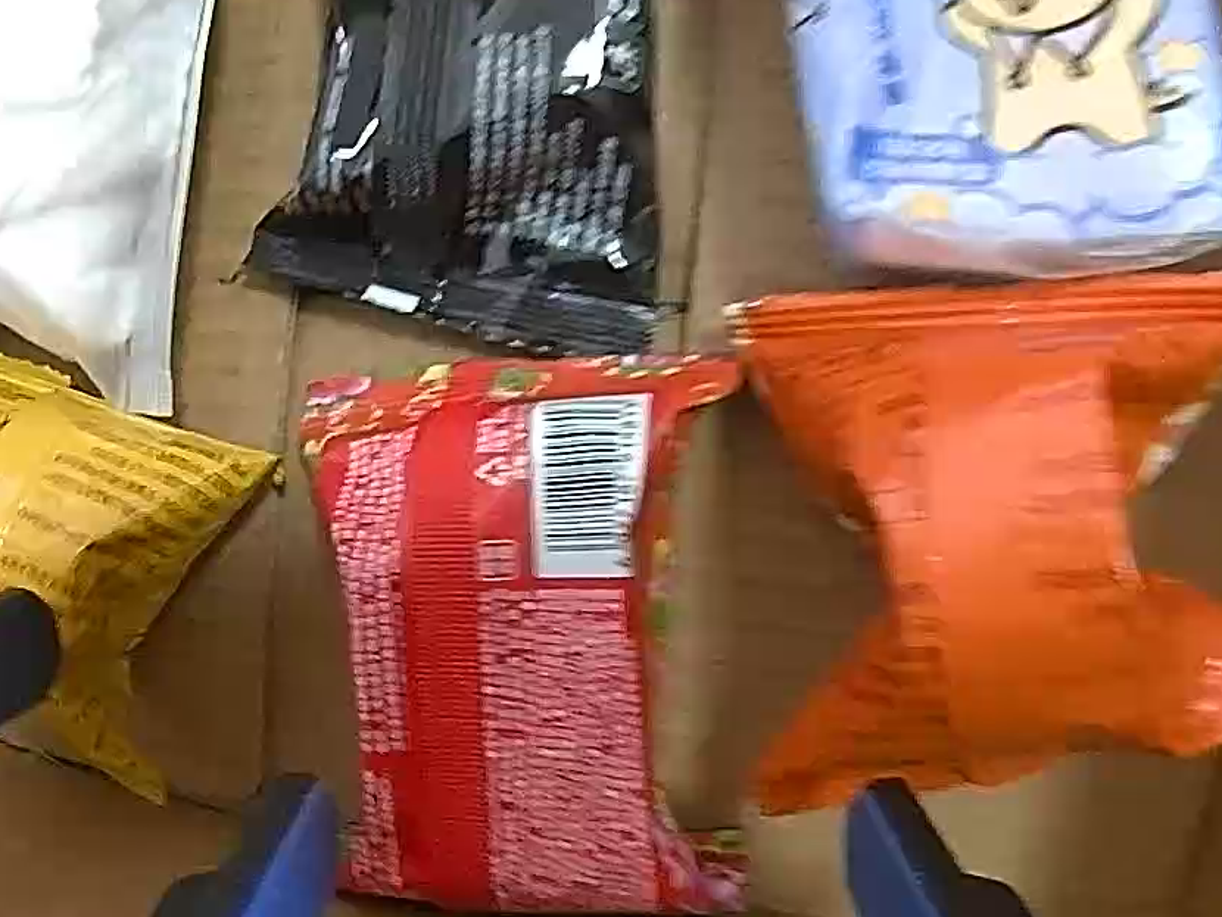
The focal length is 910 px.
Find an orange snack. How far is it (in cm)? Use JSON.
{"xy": [1009, 526], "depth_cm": 10.5}
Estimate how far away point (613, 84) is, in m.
0.127
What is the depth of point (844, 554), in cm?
14.6
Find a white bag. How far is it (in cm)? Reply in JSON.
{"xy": [5, 99], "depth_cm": 11.0}
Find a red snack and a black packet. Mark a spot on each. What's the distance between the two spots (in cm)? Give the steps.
Red snack: pixel (507, 629), depth ≈ 14.2 cm
Black packet: pixel (491, 71), depth ≈ 13.0 cm
Gap in the image plane ≈ 8.9 cm
Depth gap = 14.2 - 13.0 = 1.2 cm
Distance = √(gap in the image plane² + depth gap²) = √(8.9² + 1.2²) = 9.0 cm
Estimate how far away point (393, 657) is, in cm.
14.8
